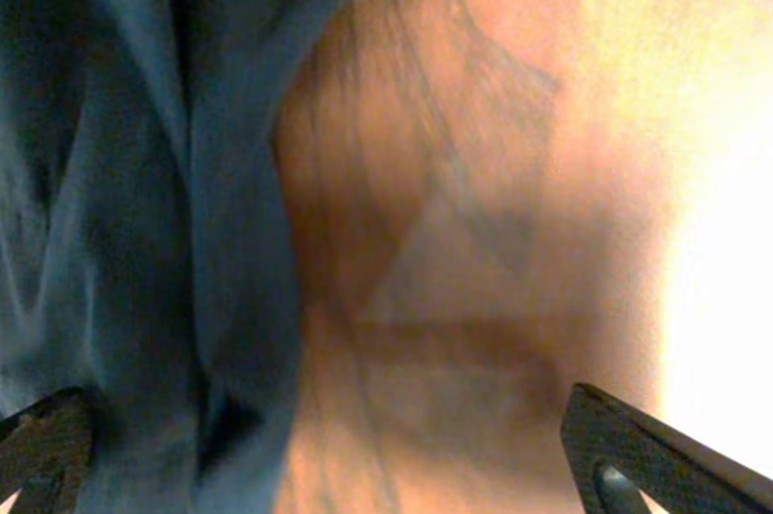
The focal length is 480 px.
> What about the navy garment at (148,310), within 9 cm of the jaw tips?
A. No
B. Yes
B. Yes
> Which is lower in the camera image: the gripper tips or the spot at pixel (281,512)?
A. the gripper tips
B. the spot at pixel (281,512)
B. the spot at pixel (281,512)
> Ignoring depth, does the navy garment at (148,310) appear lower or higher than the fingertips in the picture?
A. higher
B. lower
A. higher
